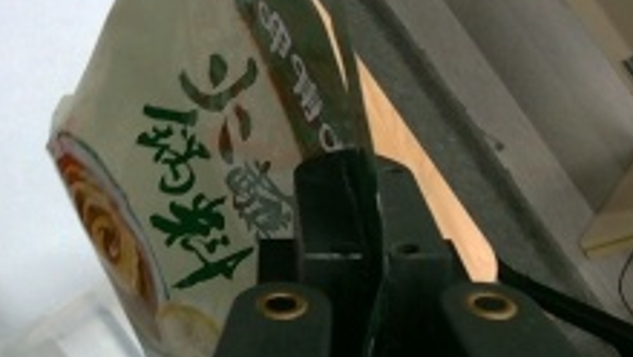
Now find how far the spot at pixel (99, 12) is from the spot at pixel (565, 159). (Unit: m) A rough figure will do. About 1.5 metres
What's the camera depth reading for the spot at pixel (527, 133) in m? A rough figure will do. About 1.6 metres
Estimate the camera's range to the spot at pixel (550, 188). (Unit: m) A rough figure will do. About 1.6 metres
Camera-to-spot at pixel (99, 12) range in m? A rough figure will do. About 0.4 metres
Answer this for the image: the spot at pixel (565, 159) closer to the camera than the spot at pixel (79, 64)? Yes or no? No
